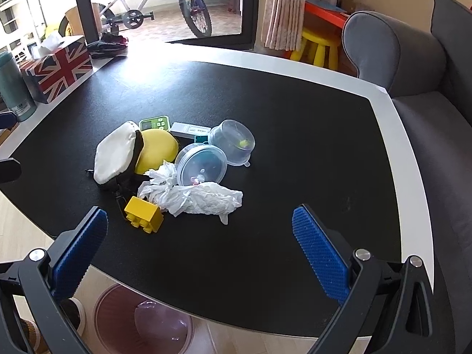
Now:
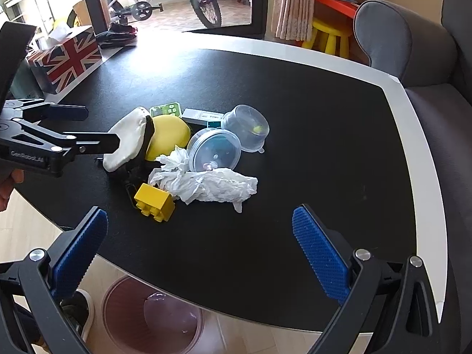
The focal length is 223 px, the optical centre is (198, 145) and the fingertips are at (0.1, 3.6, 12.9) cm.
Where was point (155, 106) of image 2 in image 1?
[144, 118]
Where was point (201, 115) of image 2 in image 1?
[189, 129]
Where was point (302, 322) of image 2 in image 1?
[292, 328]
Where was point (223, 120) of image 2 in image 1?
[210, 134]
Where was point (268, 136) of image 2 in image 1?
[254, 150]
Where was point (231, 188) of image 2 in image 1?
[217, 201]
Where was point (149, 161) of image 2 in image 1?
[139, 175]
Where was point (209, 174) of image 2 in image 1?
[196, 188]
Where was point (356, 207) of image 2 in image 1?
[341, 216]
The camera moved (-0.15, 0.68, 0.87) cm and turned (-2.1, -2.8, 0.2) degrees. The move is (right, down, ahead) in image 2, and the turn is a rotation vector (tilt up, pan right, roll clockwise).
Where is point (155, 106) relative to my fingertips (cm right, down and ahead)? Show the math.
In image 1: (144, 118)
Lens distortion: small
With the camera's turn undone = (144, 118) rotated by (2.1, 2.8, -0.2) degrees = (155, 110)
Shift in y = 110 - 106 = 4 px, too small to triangulate
Depth: about 34.6 cm
Right of the camera: about -6.9 cm
Down from the camera: about -6.3 cm
From the fingertips = (right, down, depth) - fingertips = (-6.9, -6.3, 34.6) - (0.1, 3.6, 12.9) = (-7.0, -9.9, 21.7) cm
Between the fingers? no
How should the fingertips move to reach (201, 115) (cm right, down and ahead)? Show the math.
In image 1: (189, 129)
Lens distortion: small
With the camera's turn undone = (189, 129) rotated by (2.1, 2.8, -0.2) degrees = (200, 121)
Shift in y = 121 - 115 = 6 px, too small to triangulate
Depth: about 30.6 cm
Right of the camera = (x - centre x) * depth / focal length = (201 - 198) * 30.6 / 223 = 0.4 cm
Down from the camera = (y - centre y) * depth / focal length = (115 - 145) * 30.6 / 223 = -4.1 cm
From the fingertips = (right, down, depth) - fingertips = (0.4, -4.1, 30.6) - (0.1, 3.6, 12.9) = (0.3, -7.7, 17.7) cm
Between the fingers? no
